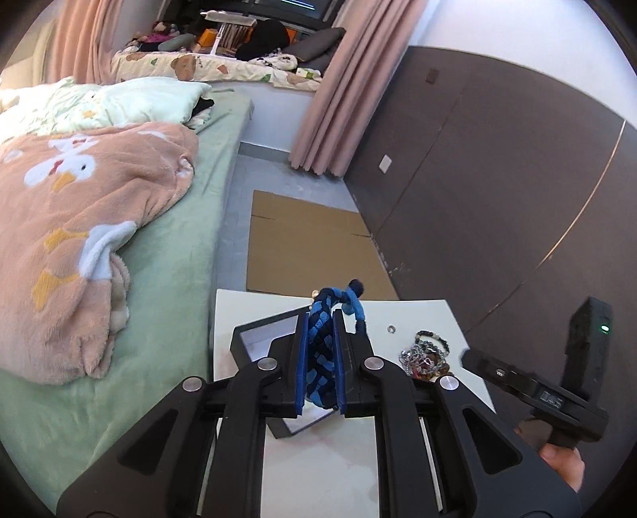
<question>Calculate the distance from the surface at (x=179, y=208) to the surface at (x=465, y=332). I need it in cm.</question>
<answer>Around 93.8 centimeters</answer>
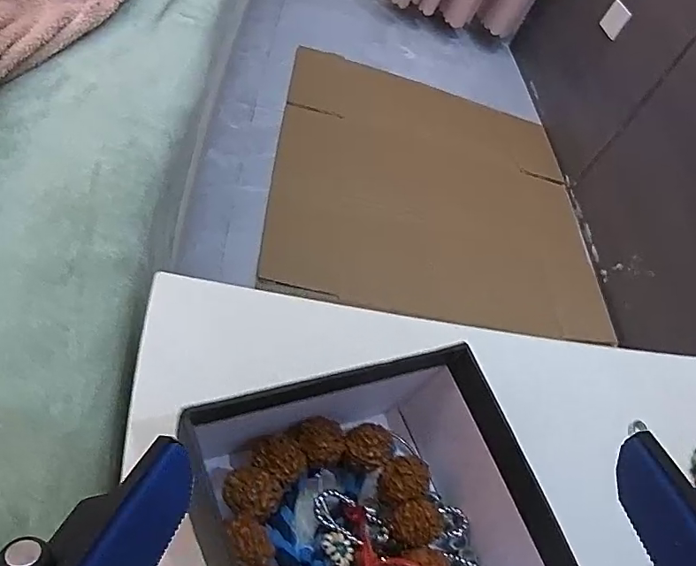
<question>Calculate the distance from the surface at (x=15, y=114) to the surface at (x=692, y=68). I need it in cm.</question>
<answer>Around 111.7 centimeters</answer>
